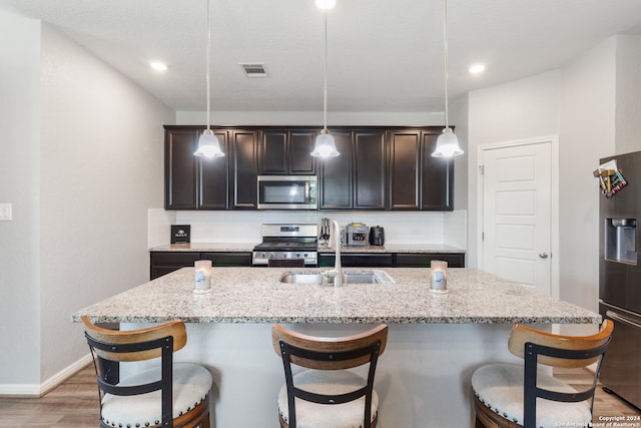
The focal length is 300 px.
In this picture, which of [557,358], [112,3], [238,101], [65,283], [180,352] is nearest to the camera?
[557,358]

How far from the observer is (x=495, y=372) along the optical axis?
1337mm

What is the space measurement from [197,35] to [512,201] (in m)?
3.27

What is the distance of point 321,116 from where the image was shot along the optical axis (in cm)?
402

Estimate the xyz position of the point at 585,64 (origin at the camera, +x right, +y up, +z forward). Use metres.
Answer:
(2.28, 1.28, 2.59)

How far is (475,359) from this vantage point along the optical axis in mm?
1524

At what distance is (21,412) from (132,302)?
147 centimetres

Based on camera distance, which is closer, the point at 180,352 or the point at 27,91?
the point at 180,352

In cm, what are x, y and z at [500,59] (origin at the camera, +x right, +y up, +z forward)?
(160, 137, 268)

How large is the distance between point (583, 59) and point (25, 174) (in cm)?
454

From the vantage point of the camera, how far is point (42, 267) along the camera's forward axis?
7.13 ft

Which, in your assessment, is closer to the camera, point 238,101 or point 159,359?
point 159,359

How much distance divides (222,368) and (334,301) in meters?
0.67

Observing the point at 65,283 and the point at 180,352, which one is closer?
the point at 180,352

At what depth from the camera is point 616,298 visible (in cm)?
211

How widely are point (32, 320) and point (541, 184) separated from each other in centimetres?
441

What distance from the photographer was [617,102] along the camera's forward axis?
234 cm

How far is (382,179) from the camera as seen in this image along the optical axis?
12.2 ft

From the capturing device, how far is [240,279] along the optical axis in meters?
1.92

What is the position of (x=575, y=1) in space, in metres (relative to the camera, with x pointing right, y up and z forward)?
(1.67, 1.39, 1.97)

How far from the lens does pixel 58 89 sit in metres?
2.30

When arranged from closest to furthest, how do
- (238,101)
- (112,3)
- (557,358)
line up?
(557,358) < (112,3) < (238,101)

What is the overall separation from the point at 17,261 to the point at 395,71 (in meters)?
3.44
